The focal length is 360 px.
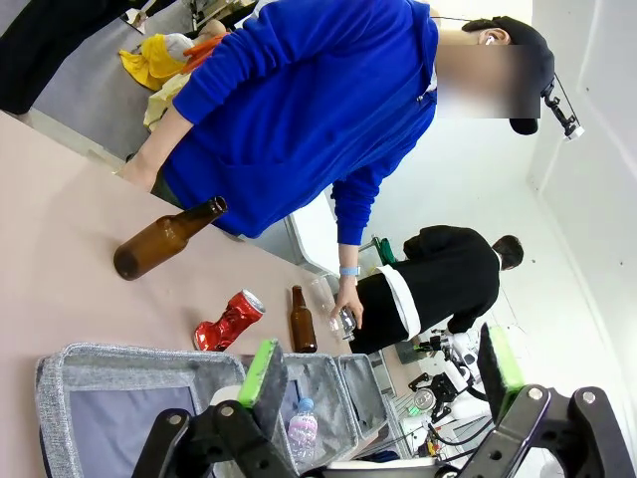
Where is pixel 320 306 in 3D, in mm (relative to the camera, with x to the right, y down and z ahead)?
(9, 201, 1163)

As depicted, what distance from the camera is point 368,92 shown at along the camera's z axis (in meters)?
0.635

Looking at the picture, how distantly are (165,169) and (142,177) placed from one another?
9.4 cm

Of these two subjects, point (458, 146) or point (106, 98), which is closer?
point (106, 98)

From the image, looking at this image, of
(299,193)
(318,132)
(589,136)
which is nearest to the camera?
(318,132)

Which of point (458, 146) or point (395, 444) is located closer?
point (395, 444)

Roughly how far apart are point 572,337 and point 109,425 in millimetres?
3377

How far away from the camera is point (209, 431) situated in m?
0.089

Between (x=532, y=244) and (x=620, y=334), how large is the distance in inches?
50.16

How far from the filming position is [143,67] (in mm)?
1931

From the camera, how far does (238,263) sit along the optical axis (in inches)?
31.90

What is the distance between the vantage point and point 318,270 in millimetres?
1382

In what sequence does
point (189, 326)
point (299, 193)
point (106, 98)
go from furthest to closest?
point (106, 98)
point (299, 193)
point (189, 326)

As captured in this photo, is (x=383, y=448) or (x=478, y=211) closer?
(x=383, y=448)

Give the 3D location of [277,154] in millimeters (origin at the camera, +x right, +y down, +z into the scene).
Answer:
(-80, -174, 684)

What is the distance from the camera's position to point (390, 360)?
2.169 m

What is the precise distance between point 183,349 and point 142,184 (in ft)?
1.092

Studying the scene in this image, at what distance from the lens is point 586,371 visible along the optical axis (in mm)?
2340

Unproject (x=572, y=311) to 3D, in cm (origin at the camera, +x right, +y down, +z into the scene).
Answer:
(228.1, 59.9, 263.5)

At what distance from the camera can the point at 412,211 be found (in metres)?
3.503

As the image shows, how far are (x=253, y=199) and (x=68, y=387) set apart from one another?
1.738 feet

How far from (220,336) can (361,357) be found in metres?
0.623

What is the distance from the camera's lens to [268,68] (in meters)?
0.582
